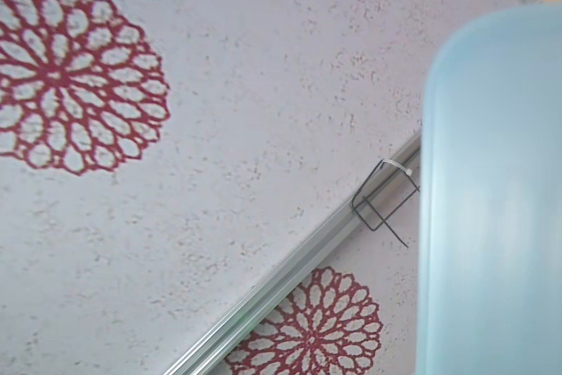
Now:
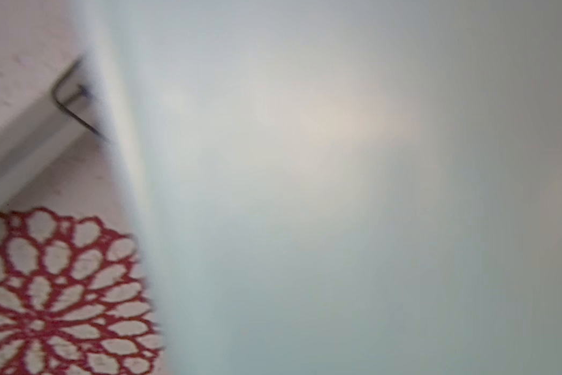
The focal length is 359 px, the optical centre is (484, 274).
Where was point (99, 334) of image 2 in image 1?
[337, 351]
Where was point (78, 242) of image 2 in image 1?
[340, 290]
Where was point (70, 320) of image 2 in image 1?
[326, 339]
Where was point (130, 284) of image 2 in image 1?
[359, 319]
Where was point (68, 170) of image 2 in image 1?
[345, 244]
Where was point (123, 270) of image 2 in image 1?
[357, 309]
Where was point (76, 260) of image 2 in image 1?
[337, 300]
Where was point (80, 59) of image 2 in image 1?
[365, 181]
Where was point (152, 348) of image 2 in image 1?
[362, 367]
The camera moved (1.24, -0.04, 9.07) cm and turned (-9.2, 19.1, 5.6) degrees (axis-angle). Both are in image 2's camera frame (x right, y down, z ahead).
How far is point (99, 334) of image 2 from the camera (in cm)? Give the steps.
In image 1: (337, 351)
Lens distortion: small
Without the rotation = (337, 351) rotated by (9.2, -19.1, -5.6) degrees = (183, 325)
Shift in x = 183 - 99 = 84 px
Pixels from centre = 183 - 484 = -301 px
Depth = (focal length × move right - pixels from centre × move ahead) / shift = (359 × 1.24 - (-301) × 9.07) / 84 = (445.16 - (-2730.07)) / 84 = 3175.23 / 84 = 37.8 cm
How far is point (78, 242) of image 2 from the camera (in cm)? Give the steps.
In image 1: (340, 290)
Lens distortion: small
Without the rotation = (340, 290) rotated by (9.2, -19.1, -5.6) degrees = (172, 253)
Shift in x = 172 - 78 = 94 px
Pixels from centre = 172 - 484 = -312 px
Depth = (focal length × move right - pixels from centre × move ahead) / shift = (359 × 1.24 - (-312) × 9.07) / 94 = (445.16 - (-2829.84)) / 94 = 3275 / 94 = 34.8 cm
